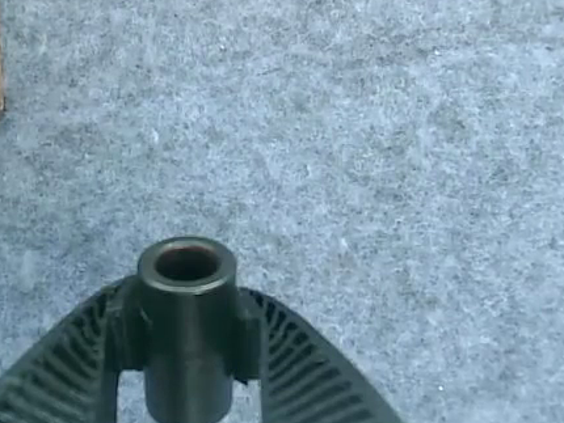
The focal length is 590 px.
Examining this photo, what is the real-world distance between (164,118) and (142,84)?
0.54 inches

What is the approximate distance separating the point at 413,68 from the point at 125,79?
9.0 centimetres

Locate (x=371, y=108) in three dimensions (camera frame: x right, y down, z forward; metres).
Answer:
(0.027, -0.032, 0.181)

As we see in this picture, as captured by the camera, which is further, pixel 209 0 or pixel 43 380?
pixel 209 0

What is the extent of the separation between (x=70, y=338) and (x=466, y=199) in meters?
0.119

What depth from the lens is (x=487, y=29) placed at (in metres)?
0.185

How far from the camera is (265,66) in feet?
0.605

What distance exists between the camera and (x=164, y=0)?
189 mm

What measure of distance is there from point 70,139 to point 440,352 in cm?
12.7

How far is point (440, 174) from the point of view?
0.581 ft

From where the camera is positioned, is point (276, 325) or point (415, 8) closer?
point (276, 325)

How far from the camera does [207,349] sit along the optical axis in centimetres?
11.5

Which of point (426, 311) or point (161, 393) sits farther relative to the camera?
point (426, 311)

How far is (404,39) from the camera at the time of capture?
185 millimetres

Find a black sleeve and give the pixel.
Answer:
(186, 349)

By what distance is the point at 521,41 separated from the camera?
18.4 cm

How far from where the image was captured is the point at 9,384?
0.302ft

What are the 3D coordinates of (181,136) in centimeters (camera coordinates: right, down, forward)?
(-3.1, -2.3, 18.1)
